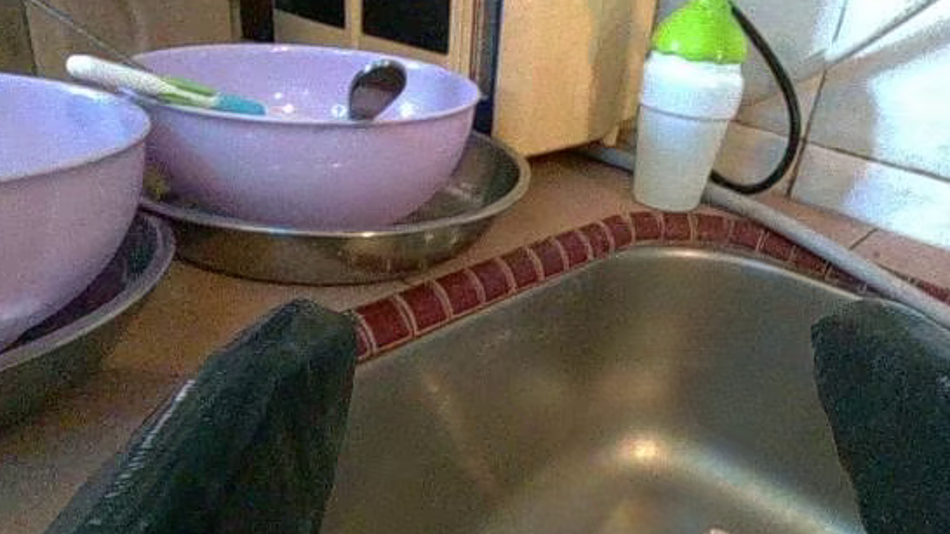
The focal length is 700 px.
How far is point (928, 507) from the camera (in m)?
0.074
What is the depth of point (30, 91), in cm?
23.6
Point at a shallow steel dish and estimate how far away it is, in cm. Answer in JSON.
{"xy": [491, 174], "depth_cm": 33.5}
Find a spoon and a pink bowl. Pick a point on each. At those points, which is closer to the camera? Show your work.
Spoon: pixel (380, 82), depth ≈ 31.9 cm
Pink bowl: pixel (298, 166), depth ≈ 24.2 cm
Comparison: 24.2 < 31.9
Closer to the camera: pink bowl
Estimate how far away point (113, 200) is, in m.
0.178
